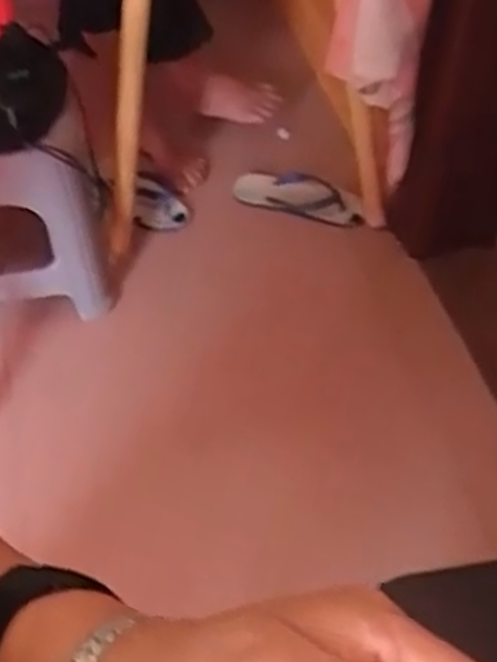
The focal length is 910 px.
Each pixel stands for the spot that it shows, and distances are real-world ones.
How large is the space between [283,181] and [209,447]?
23.95 inches

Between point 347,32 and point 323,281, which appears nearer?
point 347,32

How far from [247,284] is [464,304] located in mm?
456

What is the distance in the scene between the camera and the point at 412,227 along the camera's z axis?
1.782m

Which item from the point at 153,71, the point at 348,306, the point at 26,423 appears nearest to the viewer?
the point at 26,423

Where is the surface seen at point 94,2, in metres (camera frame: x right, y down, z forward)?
(-0.265, -0.565, 1.550)

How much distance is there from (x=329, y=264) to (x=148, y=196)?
0.355m

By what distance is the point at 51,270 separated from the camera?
1389mm

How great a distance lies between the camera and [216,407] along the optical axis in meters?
1.340

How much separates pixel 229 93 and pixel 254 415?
0.706m

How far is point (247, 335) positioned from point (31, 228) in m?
0.368

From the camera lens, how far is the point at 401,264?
62.04 inches

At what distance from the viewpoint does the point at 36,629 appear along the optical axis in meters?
0.285

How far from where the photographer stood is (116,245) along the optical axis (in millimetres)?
1565

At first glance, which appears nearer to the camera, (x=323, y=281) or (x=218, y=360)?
(x=218, y=360)

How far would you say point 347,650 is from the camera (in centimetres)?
24.1

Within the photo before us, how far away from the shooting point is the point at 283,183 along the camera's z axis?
169.9cm

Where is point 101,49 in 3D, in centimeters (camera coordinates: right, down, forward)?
(-26.1, -50.0, 160.2)

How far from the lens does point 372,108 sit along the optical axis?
149.2cm

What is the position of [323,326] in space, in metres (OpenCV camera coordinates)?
(0.117, -0.007, 1.434)

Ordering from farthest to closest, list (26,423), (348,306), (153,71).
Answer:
(153,71), (348,306), (26,423)

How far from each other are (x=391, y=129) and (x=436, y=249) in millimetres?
365

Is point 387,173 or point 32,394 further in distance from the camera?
point 387,173
